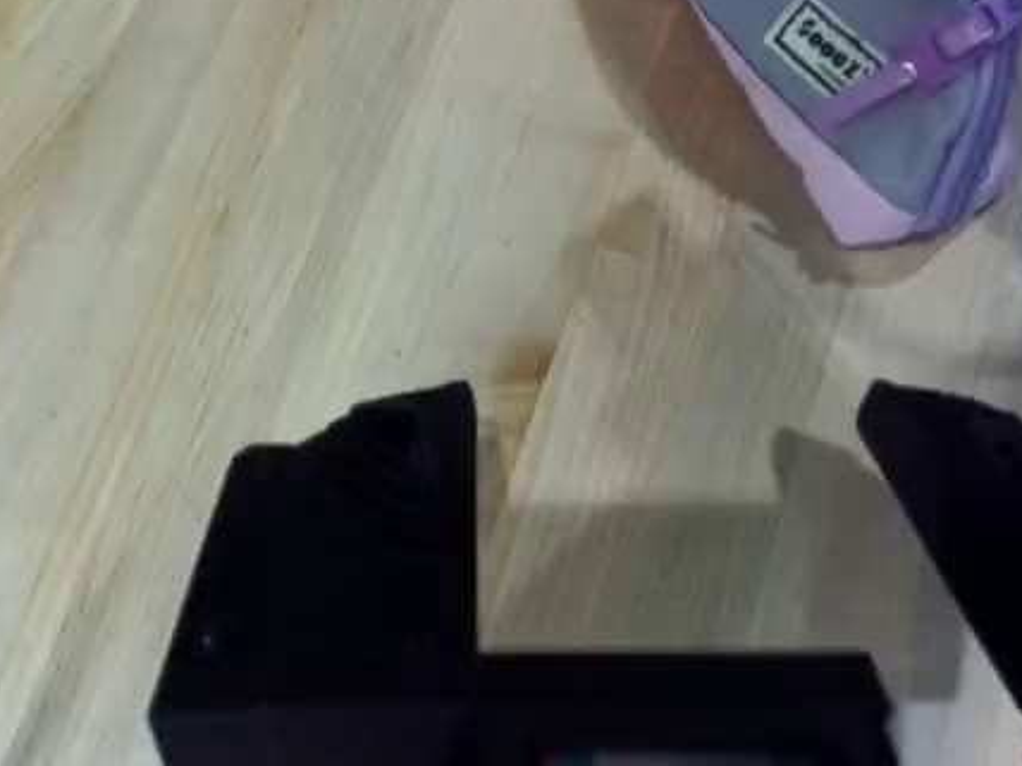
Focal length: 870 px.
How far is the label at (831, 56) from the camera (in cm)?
28.4
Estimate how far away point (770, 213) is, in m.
0.32
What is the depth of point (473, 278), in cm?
33.2
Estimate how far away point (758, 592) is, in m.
0.29
